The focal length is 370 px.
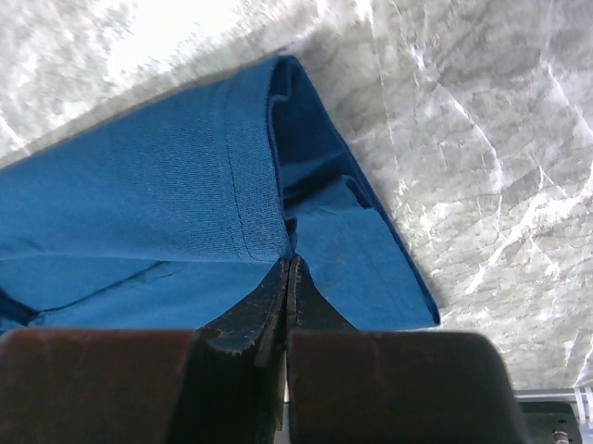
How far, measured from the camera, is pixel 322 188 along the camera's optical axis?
0.185 m

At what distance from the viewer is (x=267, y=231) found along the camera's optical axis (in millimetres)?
150

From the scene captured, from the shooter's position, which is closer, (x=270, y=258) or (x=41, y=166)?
(x=270, y=258)

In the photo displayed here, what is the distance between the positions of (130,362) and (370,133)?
15.9cm

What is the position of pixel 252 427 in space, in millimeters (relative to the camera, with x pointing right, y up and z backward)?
(-9, -37, -64)

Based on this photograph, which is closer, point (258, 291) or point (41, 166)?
point (258, 291)

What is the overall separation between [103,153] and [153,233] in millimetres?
47

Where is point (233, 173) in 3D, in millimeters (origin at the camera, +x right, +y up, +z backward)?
(-29, 19, -148)

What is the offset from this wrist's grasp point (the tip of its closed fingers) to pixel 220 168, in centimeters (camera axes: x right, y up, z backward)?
(-2.9, 4.0, -0.1)

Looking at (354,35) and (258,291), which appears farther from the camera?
(354,35)

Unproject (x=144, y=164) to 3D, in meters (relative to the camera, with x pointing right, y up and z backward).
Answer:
(-0.074, 0.026, -0.169)

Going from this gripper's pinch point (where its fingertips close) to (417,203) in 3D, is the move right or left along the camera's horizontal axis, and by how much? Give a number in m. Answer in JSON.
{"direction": "right", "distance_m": 0.066}

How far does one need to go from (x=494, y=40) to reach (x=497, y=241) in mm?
109

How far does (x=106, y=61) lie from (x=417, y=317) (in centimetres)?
23.6

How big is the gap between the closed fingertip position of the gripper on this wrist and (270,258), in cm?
1.0

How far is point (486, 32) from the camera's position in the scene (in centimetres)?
13.7

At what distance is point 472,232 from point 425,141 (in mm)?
64

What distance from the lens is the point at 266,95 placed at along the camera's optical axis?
13.7 cm

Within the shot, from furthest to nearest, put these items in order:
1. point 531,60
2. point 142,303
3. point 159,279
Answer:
point 142,303 > point 159,279 > point 531,60

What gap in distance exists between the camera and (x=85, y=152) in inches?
7.44

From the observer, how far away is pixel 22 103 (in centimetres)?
20.2

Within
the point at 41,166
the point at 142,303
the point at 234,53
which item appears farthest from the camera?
the point at 142,303

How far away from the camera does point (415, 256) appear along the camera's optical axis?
0.223m

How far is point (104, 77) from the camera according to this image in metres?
0.182

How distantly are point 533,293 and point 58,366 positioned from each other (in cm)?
25.5

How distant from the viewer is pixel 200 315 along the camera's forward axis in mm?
303

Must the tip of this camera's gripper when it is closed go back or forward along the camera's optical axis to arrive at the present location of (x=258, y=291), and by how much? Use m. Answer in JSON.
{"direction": "back", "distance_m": 0.044}
